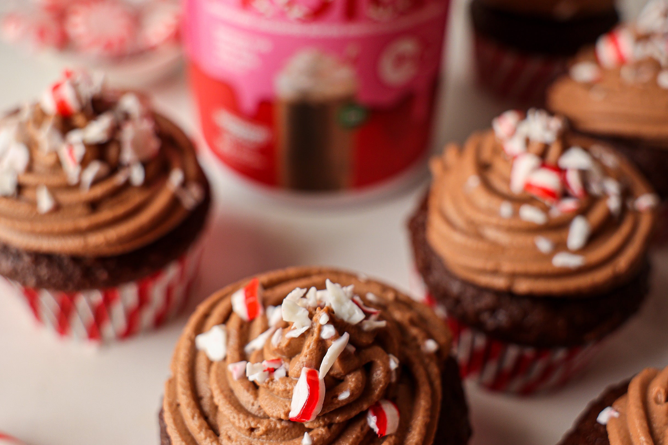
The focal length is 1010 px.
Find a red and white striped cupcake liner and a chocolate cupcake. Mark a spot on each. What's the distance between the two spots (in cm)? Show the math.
Red and white striped cupcake liner: at (115, 303), depth ≈ 32.2 cm
Chocolate cupcake: at (314, 427), depth ≈ 25.1 cm
Difference across the image ≈ 6.9 cm
Depth difference = 32.2 - 25.1 = 7.1 cm
Straight-line distance = √(difference across the image² + depth difference²) = √(6.9² + 7.1²) = 9.9 cm
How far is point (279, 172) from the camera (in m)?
0.388
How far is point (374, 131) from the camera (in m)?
0.381
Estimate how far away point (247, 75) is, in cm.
36.5
